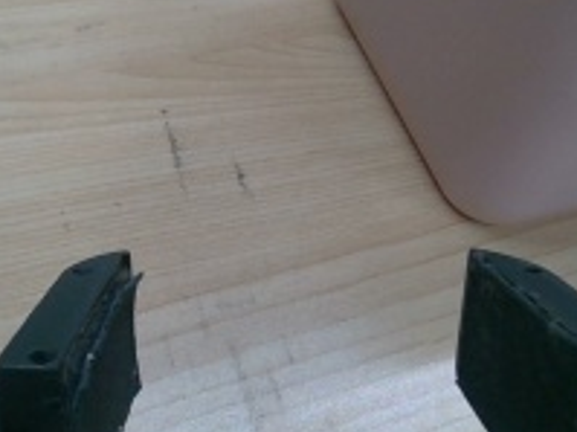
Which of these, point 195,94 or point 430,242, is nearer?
point 430,242

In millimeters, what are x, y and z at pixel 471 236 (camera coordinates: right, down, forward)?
(63, 7, 226)

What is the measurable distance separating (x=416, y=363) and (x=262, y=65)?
0.136 metres

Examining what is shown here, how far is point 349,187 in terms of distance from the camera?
231mm

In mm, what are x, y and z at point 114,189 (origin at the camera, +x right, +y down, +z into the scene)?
(-61, -9, 218)

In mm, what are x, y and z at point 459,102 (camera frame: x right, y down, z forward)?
(55, -36, 212)

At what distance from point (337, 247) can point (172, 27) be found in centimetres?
12.3

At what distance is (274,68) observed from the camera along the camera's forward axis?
0.857 feet

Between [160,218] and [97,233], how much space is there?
0.022m

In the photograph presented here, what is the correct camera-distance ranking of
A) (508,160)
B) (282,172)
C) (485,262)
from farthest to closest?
(282,172)
(508,160)
(485,262)

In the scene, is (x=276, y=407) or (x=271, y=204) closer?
(x=276, y=407)

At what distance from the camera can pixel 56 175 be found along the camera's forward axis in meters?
0.218

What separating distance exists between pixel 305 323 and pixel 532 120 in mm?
89

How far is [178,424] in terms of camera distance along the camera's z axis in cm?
17.5

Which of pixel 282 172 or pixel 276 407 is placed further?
pixel 282 172

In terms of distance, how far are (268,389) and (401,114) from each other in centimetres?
12.1

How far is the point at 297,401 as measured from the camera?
0.183 metres

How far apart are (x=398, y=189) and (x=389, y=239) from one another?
0.022m

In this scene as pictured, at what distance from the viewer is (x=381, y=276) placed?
212 mm

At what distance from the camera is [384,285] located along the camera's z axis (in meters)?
0.210

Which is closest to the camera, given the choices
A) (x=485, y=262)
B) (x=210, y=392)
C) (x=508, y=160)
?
(x=485, y=262)

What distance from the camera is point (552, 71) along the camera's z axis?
0.178m

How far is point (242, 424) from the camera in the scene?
17.7cm
